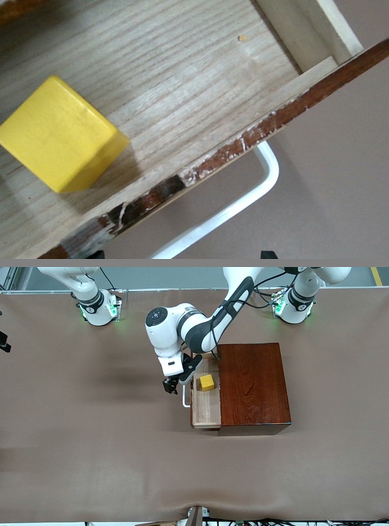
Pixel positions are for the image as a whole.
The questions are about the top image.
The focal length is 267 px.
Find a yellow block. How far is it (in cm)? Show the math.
Position in the image: (59, 135)
Edges: (31, 172), (91, 105)
Size in the image = √((91 - 31)² + (172 - 105)²) = 90 px
Real size ≈ 4.9 cm
Distance = focal length · real size / size in the image = 267 · 4.9 / 90 = 14.5 cm
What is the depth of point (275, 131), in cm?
12.9
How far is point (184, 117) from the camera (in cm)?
20.5
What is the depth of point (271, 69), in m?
0.212
